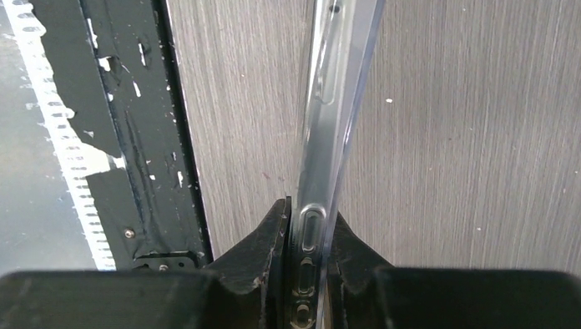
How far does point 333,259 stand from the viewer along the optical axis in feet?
0.28

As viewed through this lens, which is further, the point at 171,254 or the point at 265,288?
the point at 171,254

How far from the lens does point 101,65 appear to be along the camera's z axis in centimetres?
33.6

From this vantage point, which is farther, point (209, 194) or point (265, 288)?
point (209, 194)

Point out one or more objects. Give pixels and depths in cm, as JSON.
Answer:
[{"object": "table", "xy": [502, 182], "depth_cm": 34.9}]

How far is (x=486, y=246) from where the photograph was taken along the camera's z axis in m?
0.38

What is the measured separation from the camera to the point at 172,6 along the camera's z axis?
31.3 centimetres

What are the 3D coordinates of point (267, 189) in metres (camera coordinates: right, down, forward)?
(-0.023, 0.026, 0.373)

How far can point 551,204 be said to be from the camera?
354 millimetres

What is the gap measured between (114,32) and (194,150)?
0.12 metres

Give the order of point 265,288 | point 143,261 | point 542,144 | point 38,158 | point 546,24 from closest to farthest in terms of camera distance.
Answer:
point 265,288 → point 546,24 → point 542,144 → point 38,158 → point 143,261

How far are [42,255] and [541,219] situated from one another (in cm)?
55.0

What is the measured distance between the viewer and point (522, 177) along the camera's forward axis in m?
0.34

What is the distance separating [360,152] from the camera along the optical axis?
349 mm

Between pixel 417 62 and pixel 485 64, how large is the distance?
0.197 ft

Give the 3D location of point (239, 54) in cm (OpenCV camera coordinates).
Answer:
(-4.4, -9.7, 32.4)

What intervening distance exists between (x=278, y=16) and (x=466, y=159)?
22.2 cm

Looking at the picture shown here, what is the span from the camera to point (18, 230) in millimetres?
412
